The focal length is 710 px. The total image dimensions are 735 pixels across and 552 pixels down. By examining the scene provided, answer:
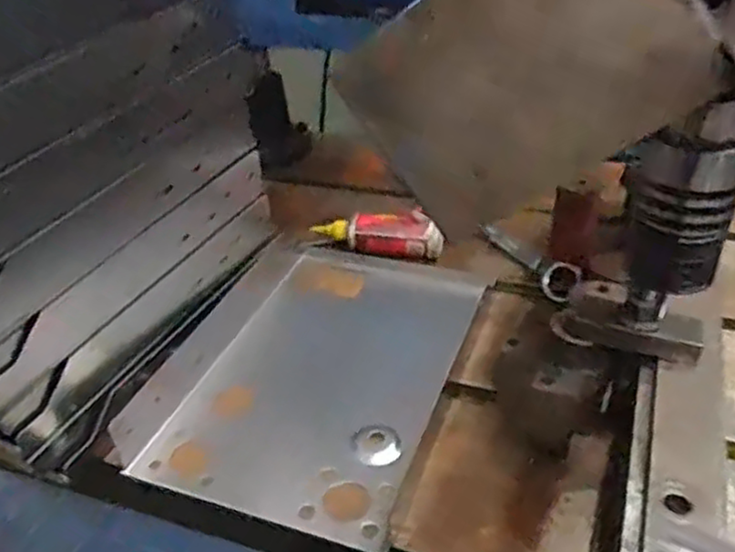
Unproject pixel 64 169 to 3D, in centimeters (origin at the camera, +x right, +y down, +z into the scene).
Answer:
(-19.3, -6.7, 45.1)

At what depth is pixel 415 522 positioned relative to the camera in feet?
1.532

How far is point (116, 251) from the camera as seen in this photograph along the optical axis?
19.78 inches

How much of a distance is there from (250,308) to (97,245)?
7.03 inches

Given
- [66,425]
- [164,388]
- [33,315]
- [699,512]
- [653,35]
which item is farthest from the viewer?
[164,388]

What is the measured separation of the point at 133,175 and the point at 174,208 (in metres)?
0.049

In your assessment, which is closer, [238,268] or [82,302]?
[82,302]

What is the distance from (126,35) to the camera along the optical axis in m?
0.478

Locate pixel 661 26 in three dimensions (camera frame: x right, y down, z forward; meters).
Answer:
(0.058, -0.049, 0.143)

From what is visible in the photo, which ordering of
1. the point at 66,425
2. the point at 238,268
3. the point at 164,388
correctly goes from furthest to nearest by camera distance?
the point at 238,268
the point at 164,388
the point at 66,425

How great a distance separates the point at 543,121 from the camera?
15.7 cm

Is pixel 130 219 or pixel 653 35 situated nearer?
pixel 653 35

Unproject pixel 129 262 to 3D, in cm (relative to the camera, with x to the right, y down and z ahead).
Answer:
(-17.3, -1.0, 51.7)

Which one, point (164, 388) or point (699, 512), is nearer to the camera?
point (699, 512)

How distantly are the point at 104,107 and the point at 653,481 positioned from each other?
410mm

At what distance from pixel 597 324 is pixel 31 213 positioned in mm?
367

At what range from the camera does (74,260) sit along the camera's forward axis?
0.467m

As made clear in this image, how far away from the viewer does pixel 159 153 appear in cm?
53.0

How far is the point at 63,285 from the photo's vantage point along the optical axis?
0.461 m

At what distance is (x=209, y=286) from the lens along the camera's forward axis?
60.8cm

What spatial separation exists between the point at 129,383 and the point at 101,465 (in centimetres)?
6.3

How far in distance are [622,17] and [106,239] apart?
16.50 inches

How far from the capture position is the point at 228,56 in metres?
0.566
